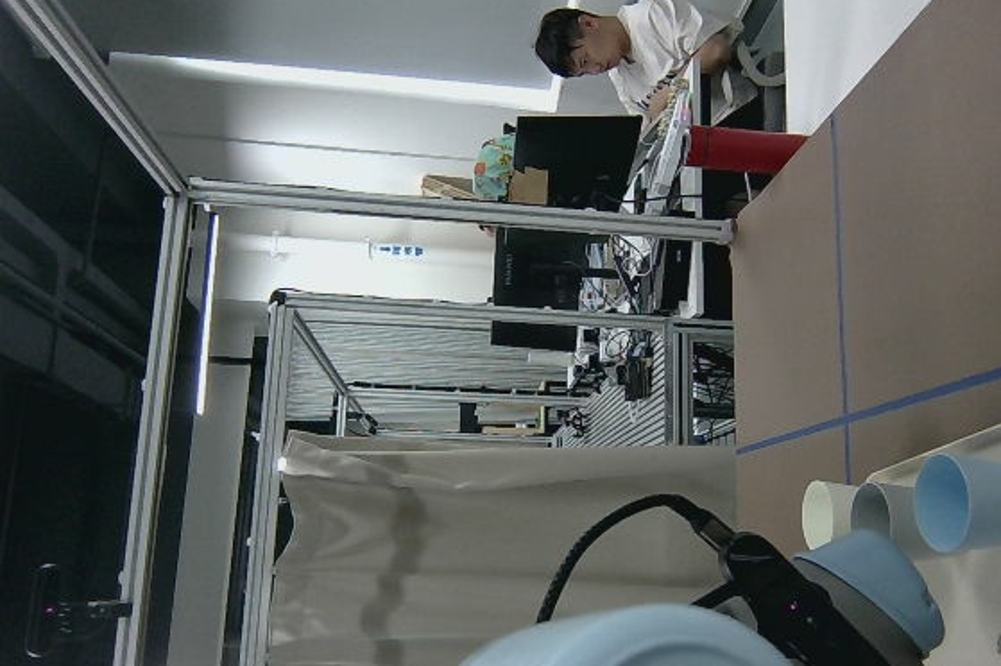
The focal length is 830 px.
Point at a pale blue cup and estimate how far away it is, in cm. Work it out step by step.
Position in the image: (976, 503)
Edges: (985, 459), (985, 546)
Span in the image = 546 - 459 = 87 px
Real span ≈ 6.7 cm
Depth = focal length * real span / span in the image = 830 * 6.7 / 87 = 63.9 cm
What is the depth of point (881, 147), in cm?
93.5
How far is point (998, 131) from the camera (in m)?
0.73
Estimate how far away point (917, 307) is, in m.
0.84
